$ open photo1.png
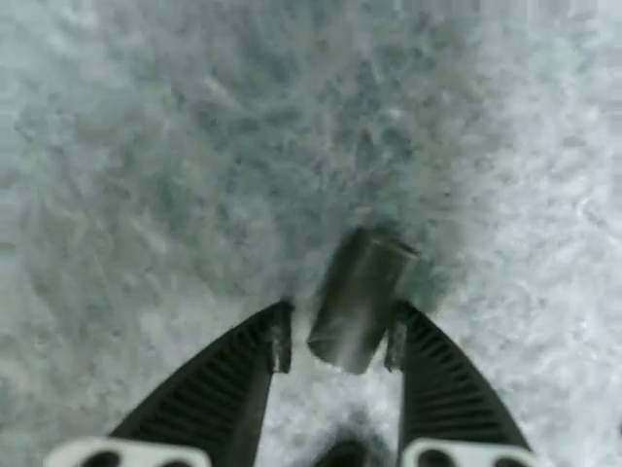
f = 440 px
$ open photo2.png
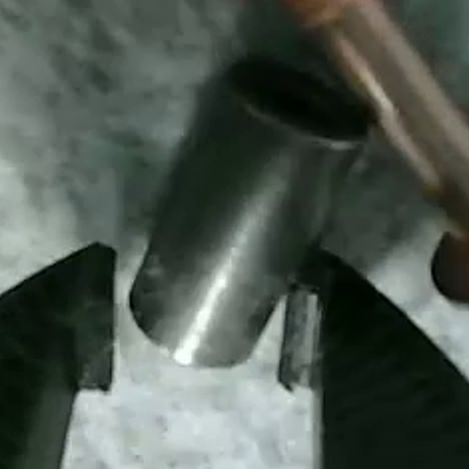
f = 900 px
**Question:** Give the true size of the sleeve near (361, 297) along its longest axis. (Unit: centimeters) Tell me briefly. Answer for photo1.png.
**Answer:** Maybe 4 centimetres.

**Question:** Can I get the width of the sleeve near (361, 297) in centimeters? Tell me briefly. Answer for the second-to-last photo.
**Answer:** My estimate is 2 centimetres.

